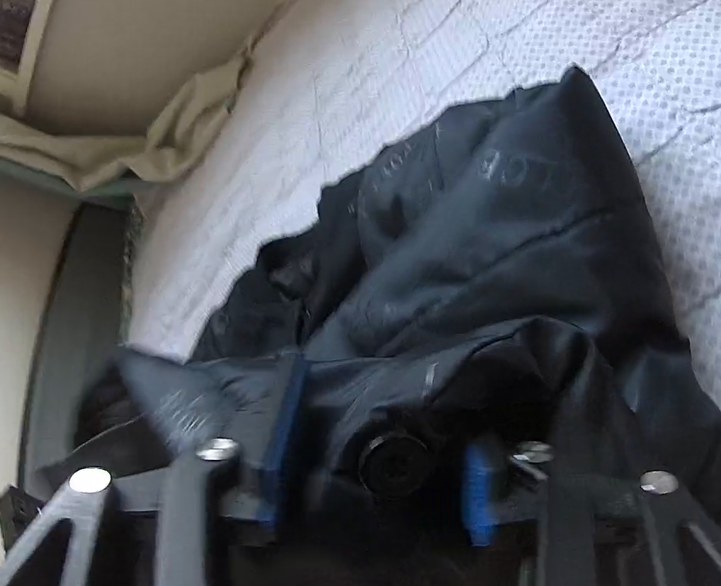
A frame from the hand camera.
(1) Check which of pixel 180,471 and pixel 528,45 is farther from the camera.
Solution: Of pixel 180,471 and pixel 528,45, the one with the larger depth is pixel 528,45.
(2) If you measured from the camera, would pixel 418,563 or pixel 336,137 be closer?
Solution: Of pixel 418,563 and pixel 336,137, nearest the camera position is pixel 418,563.
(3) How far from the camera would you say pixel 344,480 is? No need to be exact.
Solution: Pixel 344,480 appears at a camera distance of 88 millimeters.
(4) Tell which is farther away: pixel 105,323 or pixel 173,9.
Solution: Of the pair pixel 105,323 and pixel 173,9, the one farther out is pixel 105,323.
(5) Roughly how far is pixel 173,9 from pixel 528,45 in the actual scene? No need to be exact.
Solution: Measured point to point, pixel 173,9 and pixel 528,45 are 839 millimeters apart.
